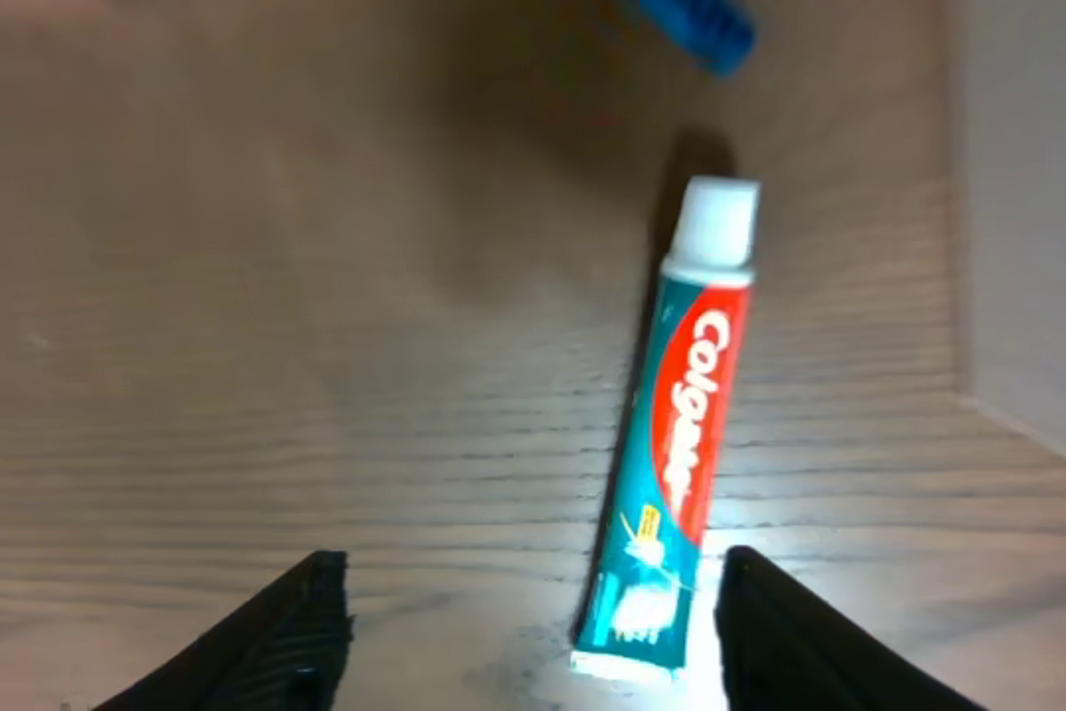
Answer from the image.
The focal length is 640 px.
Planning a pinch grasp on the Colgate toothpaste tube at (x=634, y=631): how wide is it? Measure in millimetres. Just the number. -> 23
